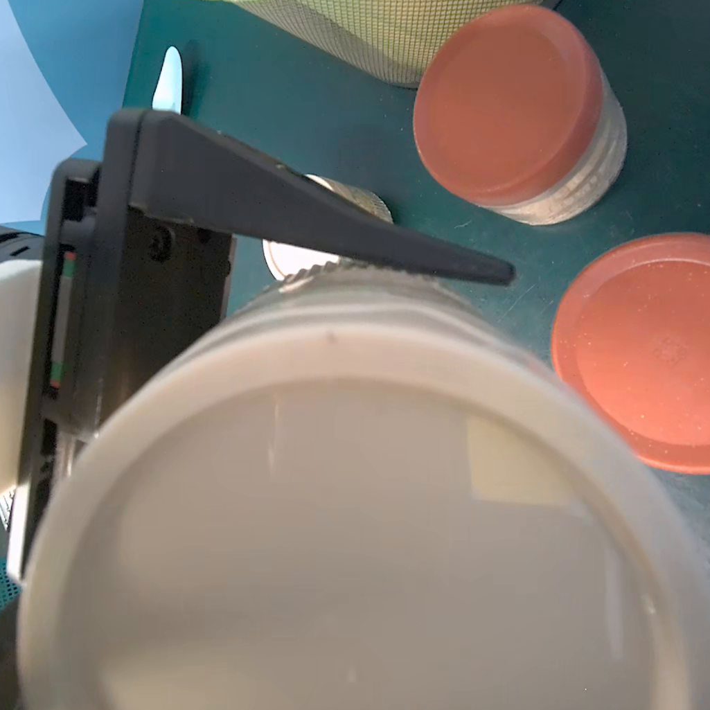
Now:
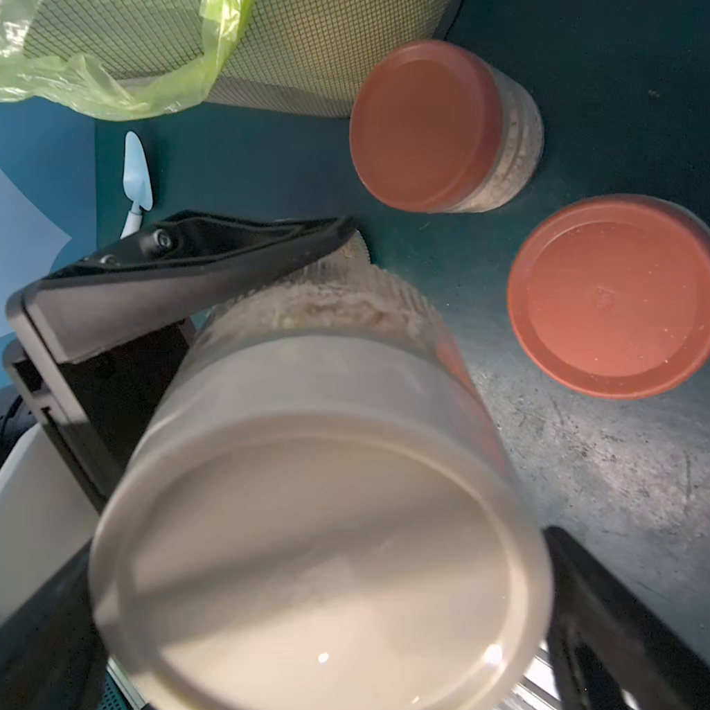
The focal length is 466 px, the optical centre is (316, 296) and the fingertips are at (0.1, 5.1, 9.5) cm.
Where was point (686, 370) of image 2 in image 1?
out of view
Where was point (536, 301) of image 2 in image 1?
[587, 333]
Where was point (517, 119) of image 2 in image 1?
[609, 127]
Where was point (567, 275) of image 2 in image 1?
[633, 313]
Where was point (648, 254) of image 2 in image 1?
out of view
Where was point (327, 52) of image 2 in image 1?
[408, 1]
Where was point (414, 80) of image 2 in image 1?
[511, 47]
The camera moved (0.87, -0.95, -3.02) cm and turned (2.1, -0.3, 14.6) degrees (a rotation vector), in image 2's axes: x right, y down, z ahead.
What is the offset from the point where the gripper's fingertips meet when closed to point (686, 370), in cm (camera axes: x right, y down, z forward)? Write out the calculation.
Same point in image 1: out of view, so can't triangulate
Estimated depth ≈ 18.2 cm
Right of the camera ≈ 14.5 cm
Down from the camera ≈ 2.7 cm
From the fingertips = (right, down, depth) - fingertips = (14.5, 2.7, 18.2) - (0.1, 5.1, 9.5) = (14.4, -2.4, 8.7) cm
Is that point where the fingertips would close? no
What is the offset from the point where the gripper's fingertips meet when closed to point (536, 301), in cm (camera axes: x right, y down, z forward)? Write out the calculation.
Same point in image 1: (587, 333)
Lens distortion: small
Without the rotation = (587, 333) rotated by (-2.1, 0.3, -14.6) degrees = (593, 280)
Shift in x = 593 - 536 = 57 px
Pixels from centre = 593 - 316 = 277 px
Depth = (focal length × move right - pixels from centre × move ahead) / shift = (466 × 0.87 - 277 × (-3.02)) / 57 = (405.42 - (-836.54)) / 57 = 1241.96 / 57 = 21.8 cm
Right of the camera = (x - centre x) × depth / focal length = (536 - 316) × 21.8 / 466 = 10.3 cm
Down from the camera = (y - centre y) × depth / focal length = (301 - 296) × 21.8 / 466 = 0.2 cm
From the fingertips = (right, down, depth) - fingertips = (10.3, 0.2, 21.8) - (0.1, 5.1, 9.5) = (10.2, -4.9, 12.3) cm
Is that point where the fingertips would close? no
